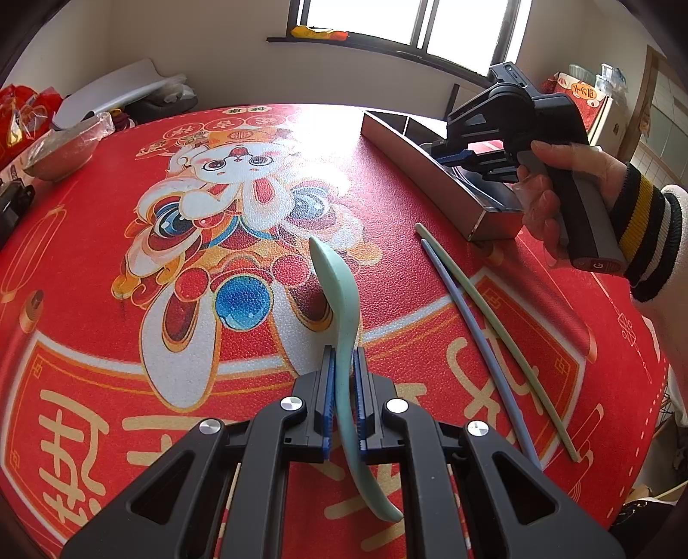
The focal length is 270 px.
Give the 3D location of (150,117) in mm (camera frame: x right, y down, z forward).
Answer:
(-667, -589, 598)

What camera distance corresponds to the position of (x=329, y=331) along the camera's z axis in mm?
143

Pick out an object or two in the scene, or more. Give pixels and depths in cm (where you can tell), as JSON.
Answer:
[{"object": "mint-green spoon", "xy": [340, 284], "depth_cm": 13.1}, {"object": "steel tray", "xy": [413, 161], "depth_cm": 26.6}, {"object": "red tablecloth", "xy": [129, 387], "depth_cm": 9.9}, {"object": "blue-grey chopstick", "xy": [481, 339], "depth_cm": 14.7}, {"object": "wrapped bowl", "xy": [60, 151]}, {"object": "green chopstick", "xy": [503, 331], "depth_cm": 15.4}]

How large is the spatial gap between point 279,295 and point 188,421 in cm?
8.8

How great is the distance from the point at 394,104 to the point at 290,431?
4.965 feet

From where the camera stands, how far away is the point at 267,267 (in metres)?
0.166

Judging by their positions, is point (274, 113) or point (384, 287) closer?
point (384, 287)

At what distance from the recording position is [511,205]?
239mm

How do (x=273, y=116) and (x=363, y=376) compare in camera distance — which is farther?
(x=273, y=116)

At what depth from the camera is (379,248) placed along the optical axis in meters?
0.193

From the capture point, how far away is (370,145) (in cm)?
33.7

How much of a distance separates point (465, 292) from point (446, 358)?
59 mm

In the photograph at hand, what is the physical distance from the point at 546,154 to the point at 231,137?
37.1 cm

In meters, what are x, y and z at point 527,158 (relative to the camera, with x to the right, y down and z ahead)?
(0.150, -0.103, 0.156)

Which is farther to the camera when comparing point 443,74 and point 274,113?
point 443,74

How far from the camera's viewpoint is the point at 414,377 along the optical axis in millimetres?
132

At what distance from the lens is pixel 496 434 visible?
0.061 meters

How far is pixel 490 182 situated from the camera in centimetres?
26.0
